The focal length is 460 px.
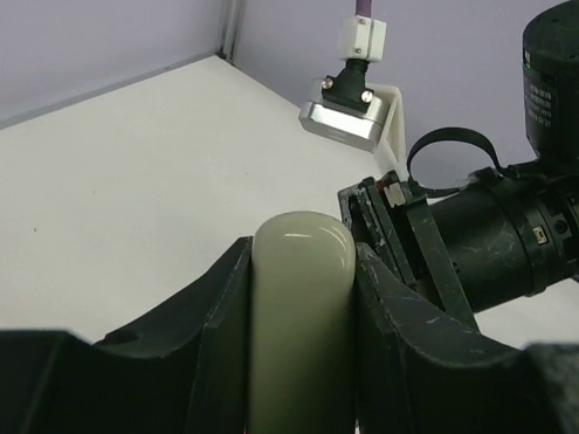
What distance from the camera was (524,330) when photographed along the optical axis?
0.538 meters

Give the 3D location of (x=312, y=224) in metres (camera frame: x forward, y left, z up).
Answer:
(0.115, -0.006, -0.002)

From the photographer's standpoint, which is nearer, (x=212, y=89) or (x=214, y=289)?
(x=214, y=289)

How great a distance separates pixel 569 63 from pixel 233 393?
0.153 meters

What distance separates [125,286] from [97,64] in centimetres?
37.7

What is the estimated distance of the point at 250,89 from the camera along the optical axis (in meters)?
0.758

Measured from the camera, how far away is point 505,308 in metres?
0.554

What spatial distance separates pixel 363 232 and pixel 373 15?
0.566m

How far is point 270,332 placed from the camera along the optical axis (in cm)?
11.3

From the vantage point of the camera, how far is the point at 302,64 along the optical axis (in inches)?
30.82

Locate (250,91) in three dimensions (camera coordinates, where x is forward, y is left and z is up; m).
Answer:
(0.755, 0.064, 0.209)

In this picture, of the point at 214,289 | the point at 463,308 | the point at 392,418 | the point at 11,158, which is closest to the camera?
the point at 392,418

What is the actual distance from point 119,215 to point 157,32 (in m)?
0.356

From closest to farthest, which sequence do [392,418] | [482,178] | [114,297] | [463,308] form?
1. [392,418]
2. [463,308]
3. [482,178]
4. [114,297]

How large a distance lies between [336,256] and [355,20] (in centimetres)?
13.0

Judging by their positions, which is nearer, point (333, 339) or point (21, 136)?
point (333, 339)

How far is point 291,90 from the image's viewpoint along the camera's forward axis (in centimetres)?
82.1

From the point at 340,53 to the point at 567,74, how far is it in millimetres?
94

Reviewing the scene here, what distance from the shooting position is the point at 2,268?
0.436 meters

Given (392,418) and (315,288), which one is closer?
(392,418)

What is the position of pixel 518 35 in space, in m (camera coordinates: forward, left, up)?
(0.569, -0.297, 0.234)

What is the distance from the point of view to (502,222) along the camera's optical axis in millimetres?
200

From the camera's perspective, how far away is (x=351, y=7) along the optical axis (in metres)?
0.681
